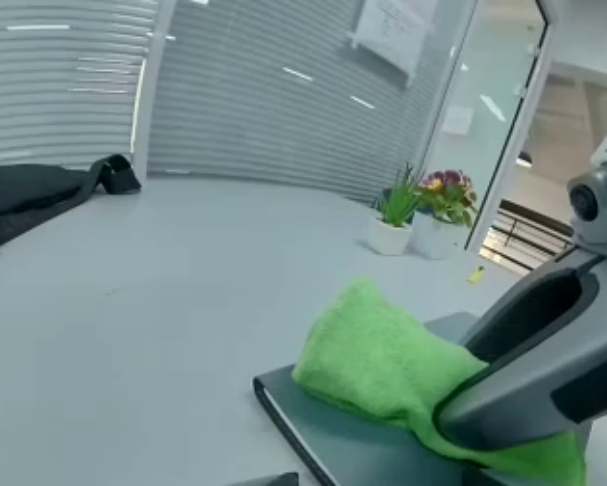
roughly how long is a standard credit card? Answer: a standard credit card is about 8.6 cm long.
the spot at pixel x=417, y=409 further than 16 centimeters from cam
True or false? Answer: false
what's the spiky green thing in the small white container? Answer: a small potted plant
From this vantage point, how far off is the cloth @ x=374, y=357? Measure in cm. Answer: 9.6
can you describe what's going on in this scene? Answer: a robot gripper is at a pale table, with a green cloth bunched up on a dark, flat, book-like item. two potted plants sit near the far edge and something black and fabric-like lies on the left. behind the table there are glass panels with blinds and a glass door.
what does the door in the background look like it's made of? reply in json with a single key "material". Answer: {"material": "glass"}
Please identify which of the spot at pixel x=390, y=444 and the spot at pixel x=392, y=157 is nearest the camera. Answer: spot at pixel x=390, y=444
